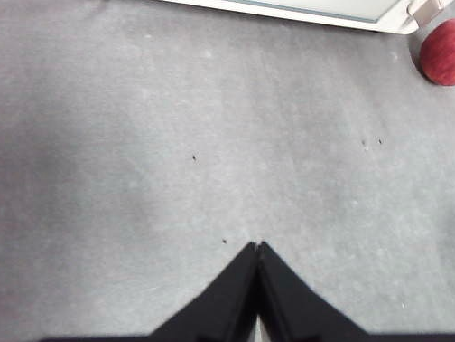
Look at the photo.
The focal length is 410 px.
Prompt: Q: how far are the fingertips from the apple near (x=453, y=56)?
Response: Roughly 446 millimetres

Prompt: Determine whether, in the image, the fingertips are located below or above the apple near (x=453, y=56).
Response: Below

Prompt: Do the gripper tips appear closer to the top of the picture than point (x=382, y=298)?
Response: Yes

